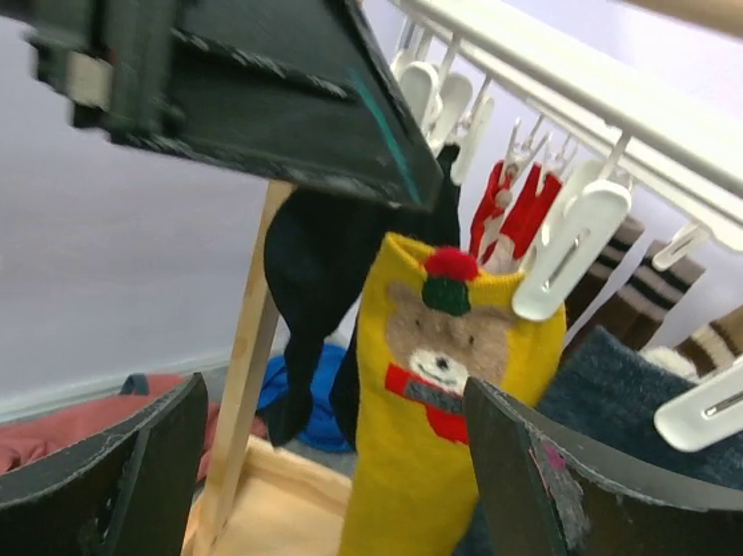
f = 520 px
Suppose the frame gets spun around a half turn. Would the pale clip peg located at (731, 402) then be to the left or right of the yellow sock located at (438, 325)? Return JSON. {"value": "left"}
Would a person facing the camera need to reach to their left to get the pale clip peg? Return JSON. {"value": "yes"}
